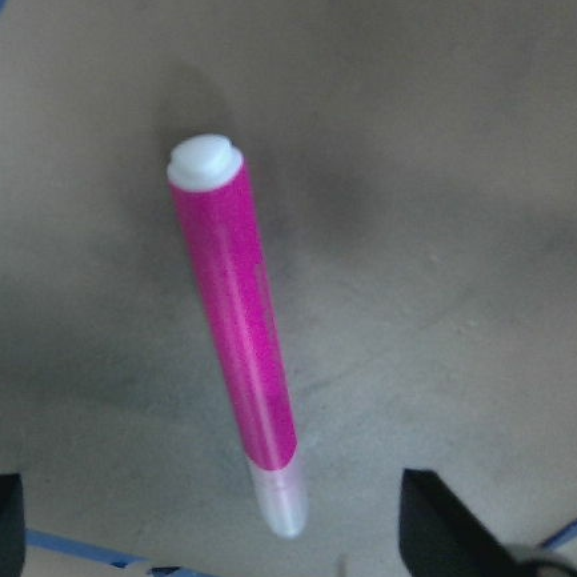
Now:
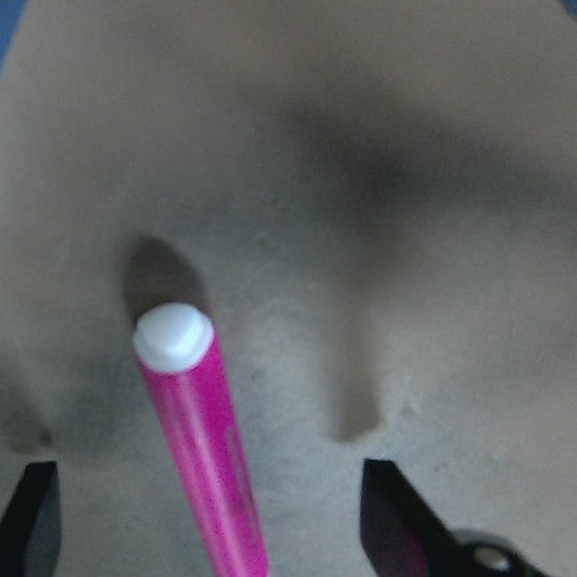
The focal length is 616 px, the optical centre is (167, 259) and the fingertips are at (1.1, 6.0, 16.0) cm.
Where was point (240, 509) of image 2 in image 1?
[268, 362]
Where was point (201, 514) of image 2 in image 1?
[230, 361]
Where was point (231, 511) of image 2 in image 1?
[258, 357]
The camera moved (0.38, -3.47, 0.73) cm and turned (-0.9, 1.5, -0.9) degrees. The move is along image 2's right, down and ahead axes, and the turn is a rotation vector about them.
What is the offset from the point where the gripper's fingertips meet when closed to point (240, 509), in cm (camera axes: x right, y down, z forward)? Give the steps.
In image 1: (268, 362)
Lens distortion: small
Without the rotation = (268, 362) rotated by (0.9, -1.5, 0.9) degrees = (250, 353)
Shift in y = 353 - 509 = -156 px
Pixels from centre = 353 - 259 = 94 px
Depth = (focal length * move down - pixels from centre * move ahead) / shift = (616 * (-3.47) - 94 * 0.73) / (-156) = (-2137.52 - 68.62) / (-156) = -2206.14 / (-156) = 14.1 cm
Right of the camera = (x - centre x) * depth / focal length = (240 - 167) * 14.1 / 616 = 1.7 cm
Down from the camera = (y - centre y) * depth / focal length = (509 - 259) * 14.1 / 616 = 5.7 cm
From the fingertips = (right, down, depth) - fingertips = (1.7, 5.7, 14.1) - (1.1, 6.0, 16.0) = (0.6, -0.3, -1.9) cm
Between the fingers? yes
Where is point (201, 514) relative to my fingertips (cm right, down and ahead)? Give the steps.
In image 1: (230, 361)
Lens distortion: small
Without the rotation = (230, 361) rotated by (0.9, -1.5, 0.9) degrees = (212, 352)
Shift in y = 352 - 514 = -162 px
Pixels from centre = 352 - 259 = 93 px
Depth = (focal length * move down - pixels from centre * move ahead) / shift = (616 * (-3.47) - 93 * 0.73) / (-162) = (-2137.52 - 67.89) / (-162) = -2205.41 / (-162) = 13.6 cm
Right of the camera = (x - centre x) * depth / focal length = (201 - 167) * 13.6 / 616 = 0.8 cm
Down from the camera = (y - centre y) * depth / focal length = (514 - 259) * 13.6 / 616 = 5.6 cm
From the fingertips = (right, down, depth) - fingertips = (0.8, 5.6, 13.6) - (1.1, 6.0, 16.0) = (-0.3, -0.4, -2.4) cm
Between the fingers? yes
